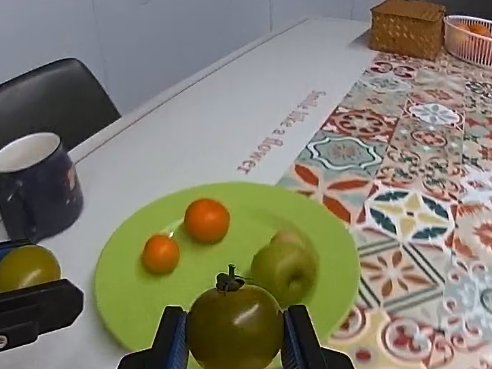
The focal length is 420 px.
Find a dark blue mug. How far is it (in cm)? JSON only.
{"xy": [41, 202], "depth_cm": 38.2}
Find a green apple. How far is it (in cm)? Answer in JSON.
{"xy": [283, 266], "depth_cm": 29.6}
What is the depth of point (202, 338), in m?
0.106
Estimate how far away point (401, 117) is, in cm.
58.2
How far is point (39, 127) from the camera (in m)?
0.561
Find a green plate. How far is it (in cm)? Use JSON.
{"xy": [132, 297], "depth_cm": 32.4}
